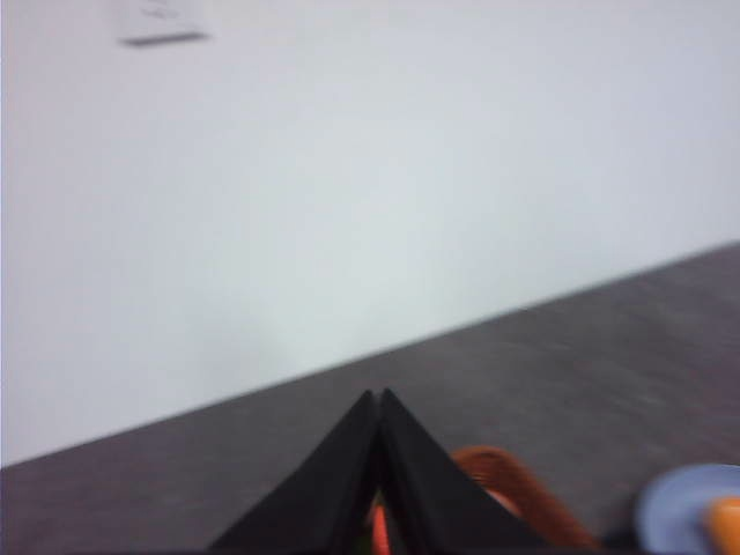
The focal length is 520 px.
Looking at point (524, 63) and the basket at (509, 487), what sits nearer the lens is the basket at (509, 487).
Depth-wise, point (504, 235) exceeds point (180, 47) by 247 millimetres.
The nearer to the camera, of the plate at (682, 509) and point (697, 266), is the plate at (682, 509).
